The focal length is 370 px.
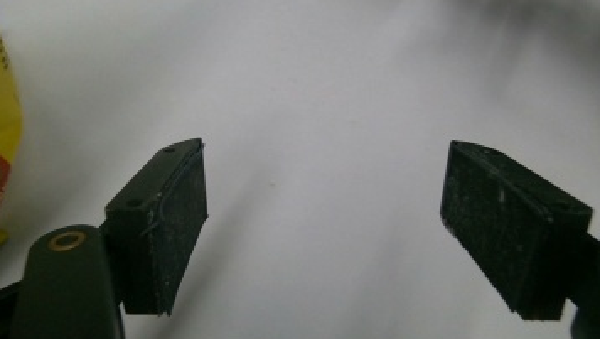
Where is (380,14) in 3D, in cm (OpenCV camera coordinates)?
(5.2, -10.1, 23.7)

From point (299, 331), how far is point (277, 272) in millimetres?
24

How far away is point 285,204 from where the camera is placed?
0.166 m

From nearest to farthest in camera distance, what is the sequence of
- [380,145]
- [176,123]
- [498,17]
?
[176,123]
[380,145]
[498,17]

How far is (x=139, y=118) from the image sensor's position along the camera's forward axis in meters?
0.159

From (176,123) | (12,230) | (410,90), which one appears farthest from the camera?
(410,90)

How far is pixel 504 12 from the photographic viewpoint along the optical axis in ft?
0.927

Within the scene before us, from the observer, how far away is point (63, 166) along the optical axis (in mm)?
141

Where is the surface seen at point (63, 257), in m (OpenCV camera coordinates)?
(-0.040, 0.015, 0.060)

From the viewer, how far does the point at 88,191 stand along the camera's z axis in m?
0.141

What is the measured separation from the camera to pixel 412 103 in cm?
21.6

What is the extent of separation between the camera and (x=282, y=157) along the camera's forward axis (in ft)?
0.573

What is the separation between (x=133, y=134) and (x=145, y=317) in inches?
2.94

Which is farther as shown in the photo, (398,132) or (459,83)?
(459,83)

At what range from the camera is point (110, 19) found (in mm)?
173

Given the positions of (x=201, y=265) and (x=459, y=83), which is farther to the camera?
(x=459, y=83)

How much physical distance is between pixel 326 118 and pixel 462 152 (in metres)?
0.101

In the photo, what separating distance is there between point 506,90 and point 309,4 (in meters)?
0.144

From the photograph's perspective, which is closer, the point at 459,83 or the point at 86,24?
the point at 86,24

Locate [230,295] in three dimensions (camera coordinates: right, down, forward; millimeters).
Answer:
(-28, 50, 144)

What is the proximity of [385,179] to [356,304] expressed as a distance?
0.208 feet

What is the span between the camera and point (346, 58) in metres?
0.213

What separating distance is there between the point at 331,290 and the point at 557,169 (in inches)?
6.88
